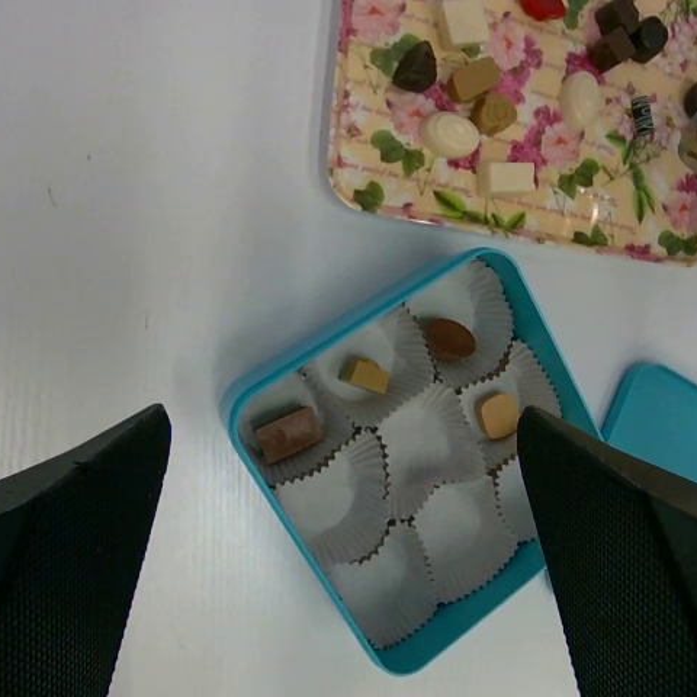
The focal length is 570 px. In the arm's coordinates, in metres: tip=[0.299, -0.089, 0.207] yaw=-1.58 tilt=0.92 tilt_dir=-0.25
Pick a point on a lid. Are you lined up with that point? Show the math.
Lid: at (665, 420)
Where the gripper would land if lowered straight down: (259, 390)
Gap right in the picture ≈ 0.310 m
Gap up in the picture ≈ -0.032 m
Picture right, in the arm's axes = (cos(yaw), sin(yaw)) = (cos(-1.58), sin(-1.58)) = (-0.009, -1.000)
Picture up, in the arm's axes = (-sin(yaw), cos(yaw)) = (1.000, -0.009)
Move = gap right · picture right + gap up · picture up = 0.310 · (-0.009, -1.000) + (-0.032) · (1.000, -0.009) = (-0.035, -0.310) m
Goal = tip + move = (0.299, -0.089) + (-0.035, -0.310) = (0.264, -0.399) m
Length of the move = √((-0.035)² + (-0.310)²) = 0.312 m
Lined up (within 0.02 m)? 0.312 ≥ 0.02, so no
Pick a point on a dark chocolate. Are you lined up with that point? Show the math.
Dark chocolate: at (417, 71)
Where the gripper would land if lowered straight down: (259, 390)
Gap right in the picture ≈ 0.096 m
Gap up in the picture ≈ 0.186 m
Picture right, in the arm's axes = (cos(yaw), sin(yaw)) = (cos(-1.58), sin(-1.58)) = (-0.009, -1.000)
Picture up, in the arm's axes = (-sin(yaw), cos(yaw)) = (1.000, -0.009)
Move = gap right · picture right + gap up · picture up = 0.096 · (-0.009, -1.000) + 0.186 · (1.000, -0.009) = (0.185, -0.098) m
Goal = tip + move = (0.299, -0.089) + (0.185, -0.098) = (0.484, -0.187) m
Length of the move = √(0.185² + (-0.098)²) = 0.209 m
Lined up (within 0.02 m)? 0.209 ≥ 0.02, so no
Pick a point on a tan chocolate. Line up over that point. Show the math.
Tan chocolate: at (472, 80)
Where the gripper would land if lowered straight down: (259, 390)
Gap right in the picture ≈ 0.131 m
Gap up in the picture ≈ 0.185 m
Picture right, in the arm's axes = (cos(yaw), sin(yaw)) = (cos(-1.58), sin(-1.58)) = (-0.009, -1.000)
Picture up, in the arm's axes = (-sin(yaw), cos(yaw)) = (1.000, -0.009)
Move = gap right · picture right + gap up · picture up = 0.131 · (-0.009, -1.000) + 0.185 · (1.000, -0.009) = (0.184, -0.133) m
Goal = tip + move = (0.299, -0.089) + (0.184, -0.133) = (0.483, -0.222) m
Length of the move = √(0.184² + (-0.133)²) = 0.227 m
Lined up before moving (within 0.02 m)? 0.227 ≥ 0.02, so no
